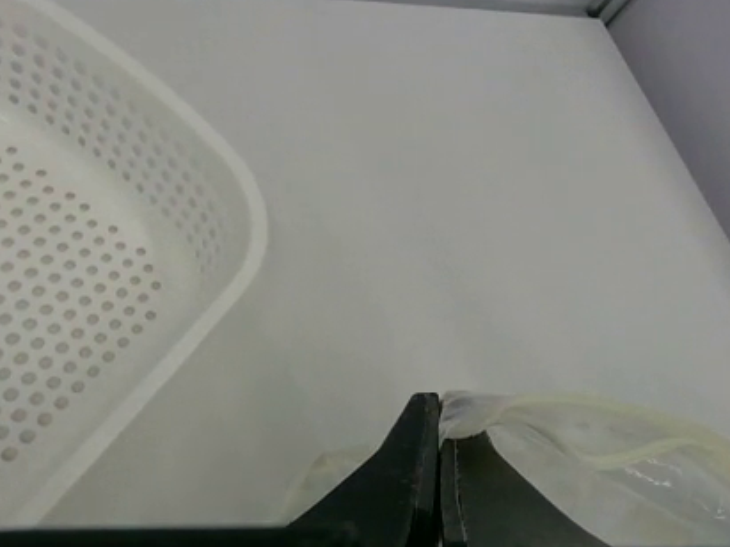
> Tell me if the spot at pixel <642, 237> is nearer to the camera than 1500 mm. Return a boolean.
true
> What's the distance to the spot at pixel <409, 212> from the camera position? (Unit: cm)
Its depth is about 55.9 cm.
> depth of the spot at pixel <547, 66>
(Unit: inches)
Maybe 29.3 in.
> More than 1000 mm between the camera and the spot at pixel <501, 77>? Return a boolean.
false
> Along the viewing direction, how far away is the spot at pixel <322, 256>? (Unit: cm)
50.5 cm or so.
